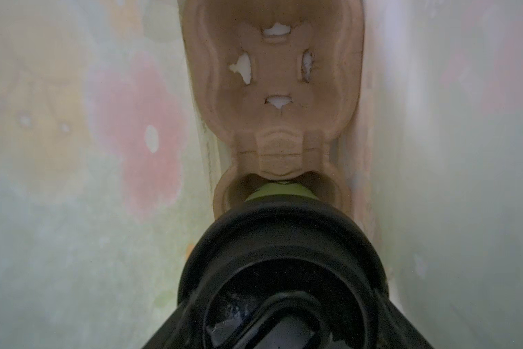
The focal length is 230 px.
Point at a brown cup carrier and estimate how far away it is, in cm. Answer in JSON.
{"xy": [273, 28], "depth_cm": 17.1}
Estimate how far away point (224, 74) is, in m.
0.158
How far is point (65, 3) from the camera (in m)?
0.072
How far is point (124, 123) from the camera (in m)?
0.095
